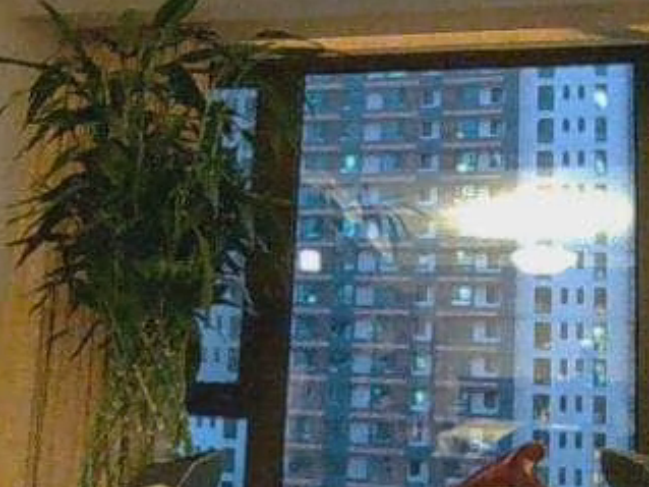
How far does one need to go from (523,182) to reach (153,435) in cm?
156.9

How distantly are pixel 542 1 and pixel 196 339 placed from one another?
1.46 m

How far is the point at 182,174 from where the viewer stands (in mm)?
2067

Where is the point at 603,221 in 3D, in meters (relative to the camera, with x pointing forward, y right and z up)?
(2.747, 0.970, 0.079)

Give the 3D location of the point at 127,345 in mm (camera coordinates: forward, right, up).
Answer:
(2032, -494, -256)

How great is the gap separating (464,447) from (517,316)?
1.603 feet

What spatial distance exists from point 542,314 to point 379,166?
2.613 feet

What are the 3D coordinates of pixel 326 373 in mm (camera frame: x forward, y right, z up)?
(2878, 7, -469)

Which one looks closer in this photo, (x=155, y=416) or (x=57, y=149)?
(x=155, y=416)

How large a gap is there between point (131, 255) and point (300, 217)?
3.387 ft

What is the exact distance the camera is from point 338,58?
3036 mm

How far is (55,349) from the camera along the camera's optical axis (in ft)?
8.79

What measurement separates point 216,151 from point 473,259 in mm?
1102

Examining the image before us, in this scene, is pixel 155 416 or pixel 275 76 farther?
pixel 275 76

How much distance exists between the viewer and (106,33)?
2746mm

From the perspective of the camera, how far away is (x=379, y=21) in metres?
2.77

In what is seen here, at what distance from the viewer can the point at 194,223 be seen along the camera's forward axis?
2056 mm

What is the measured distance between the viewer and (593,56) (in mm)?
2828

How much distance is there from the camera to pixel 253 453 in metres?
2.89

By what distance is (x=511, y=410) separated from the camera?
271.3 cm
